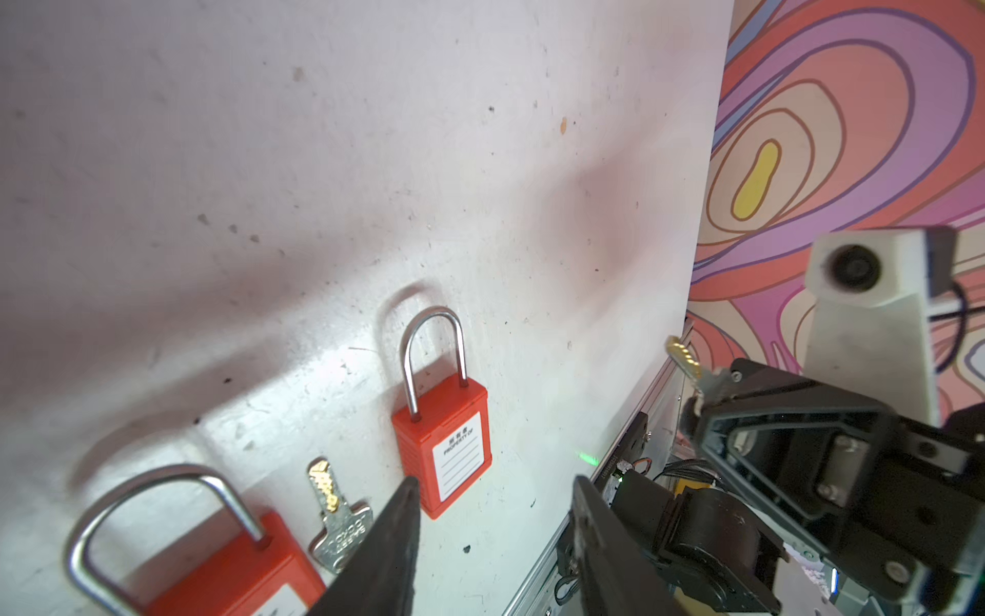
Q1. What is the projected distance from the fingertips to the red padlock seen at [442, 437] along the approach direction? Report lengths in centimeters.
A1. Roughly 4.3 centimeters.

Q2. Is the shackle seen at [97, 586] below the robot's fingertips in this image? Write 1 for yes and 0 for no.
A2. 1.

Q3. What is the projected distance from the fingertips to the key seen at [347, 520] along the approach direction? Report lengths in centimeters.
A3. Roughly 2.7 centimeters.

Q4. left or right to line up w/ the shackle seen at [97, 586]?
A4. Left.

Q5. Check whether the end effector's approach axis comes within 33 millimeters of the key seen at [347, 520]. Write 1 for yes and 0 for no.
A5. 0

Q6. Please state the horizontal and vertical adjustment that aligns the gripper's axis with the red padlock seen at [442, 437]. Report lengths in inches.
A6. Move 0.8 inches to the left and 0.9 inches down.

